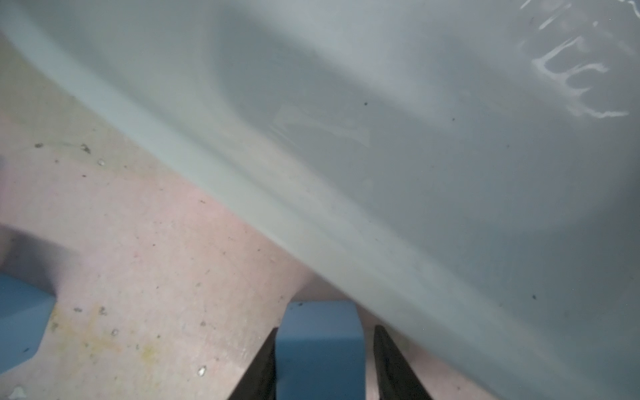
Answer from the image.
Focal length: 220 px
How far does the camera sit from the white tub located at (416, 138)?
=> Approximately 4.0 in.
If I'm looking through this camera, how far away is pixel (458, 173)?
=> Approximately 4.0 in.
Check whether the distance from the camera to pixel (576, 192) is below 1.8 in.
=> No.
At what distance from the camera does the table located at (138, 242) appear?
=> Approximately 4.1 in.
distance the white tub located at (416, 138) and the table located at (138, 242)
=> Approximately 5.3 in.
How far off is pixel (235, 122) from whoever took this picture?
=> Approximately 4.1 in.
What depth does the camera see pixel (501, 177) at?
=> Approximately 4.0 in.
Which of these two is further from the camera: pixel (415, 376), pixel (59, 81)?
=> Pixel (59, 81).
